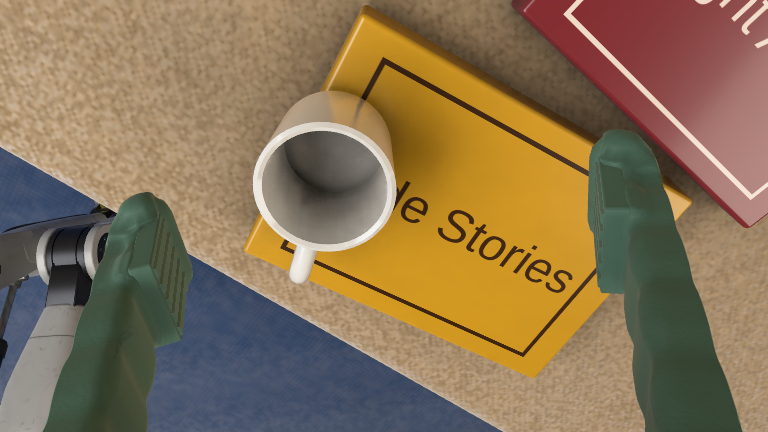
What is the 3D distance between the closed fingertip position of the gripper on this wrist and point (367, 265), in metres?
0.179

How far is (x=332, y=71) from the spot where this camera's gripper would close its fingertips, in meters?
0.144

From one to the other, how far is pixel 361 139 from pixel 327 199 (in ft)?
0.240

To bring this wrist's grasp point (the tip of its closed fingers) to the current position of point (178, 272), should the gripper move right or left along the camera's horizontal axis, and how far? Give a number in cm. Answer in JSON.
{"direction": "left", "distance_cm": 5.9}

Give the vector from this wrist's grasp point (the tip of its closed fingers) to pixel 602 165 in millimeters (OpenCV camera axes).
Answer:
(60, -11, -25)

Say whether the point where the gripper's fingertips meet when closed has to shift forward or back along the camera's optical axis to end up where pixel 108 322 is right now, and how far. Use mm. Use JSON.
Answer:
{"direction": "back", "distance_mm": 52}

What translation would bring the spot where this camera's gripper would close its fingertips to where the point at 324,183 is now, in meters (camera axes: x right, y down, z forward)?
(-0.032, -0.016, 0.143)

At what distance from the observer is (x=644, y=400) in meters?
0.104

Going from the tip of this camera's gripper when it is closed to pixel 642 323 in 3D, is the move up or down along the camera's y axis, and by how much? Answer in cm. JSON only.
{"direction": "down", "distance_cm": 2.2}

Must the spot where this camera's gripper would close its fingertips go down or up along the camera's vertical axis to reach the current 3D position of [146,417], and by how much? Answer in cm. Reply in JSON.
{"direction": "down", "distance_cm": 4.6}

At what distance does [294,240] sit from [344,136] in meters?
0.068

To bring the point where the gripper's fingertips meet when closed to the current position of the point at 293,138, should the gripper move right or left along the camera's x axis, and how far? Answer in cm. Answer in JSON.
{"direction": "left", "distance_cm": 4.8}

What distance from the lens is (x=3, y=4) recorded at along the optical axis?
31.4cm

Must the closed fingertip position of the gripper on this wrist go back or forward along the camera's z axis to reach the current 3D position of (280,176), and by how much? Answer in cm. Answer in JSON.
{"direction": "forward", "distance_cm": 11.8}

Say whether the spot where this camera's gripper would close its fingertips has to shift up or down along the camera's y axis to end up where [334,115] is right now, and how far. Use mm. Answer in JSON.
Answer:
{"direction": "up", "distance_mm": 43}

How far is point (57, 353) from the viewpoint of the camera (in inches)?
30.31

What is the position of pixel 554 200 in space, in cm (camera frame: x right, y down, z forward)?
(9.9, -0.9, 33.1)

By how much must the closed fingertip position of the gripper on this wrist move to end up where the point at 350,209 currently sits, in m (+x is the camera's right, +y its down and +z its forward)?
(-0.017, -0.001, 0.125)

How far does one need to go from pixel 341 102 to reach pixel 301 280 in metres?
0.093

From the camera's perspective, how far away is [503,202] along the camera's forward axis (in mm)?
332
